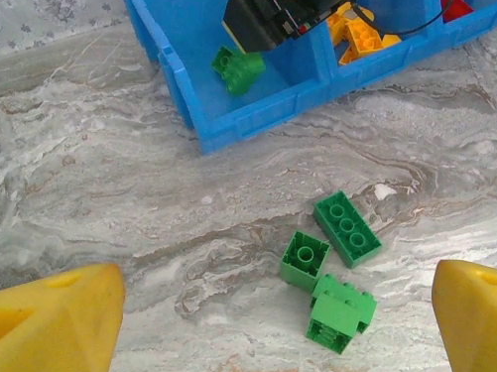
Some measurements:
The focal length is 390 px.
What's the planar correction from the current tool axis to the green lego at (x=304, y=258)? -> 1.0 in to the right, 6.4 in down
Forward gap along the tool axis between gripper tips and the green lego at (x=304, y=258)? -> 7.3 in
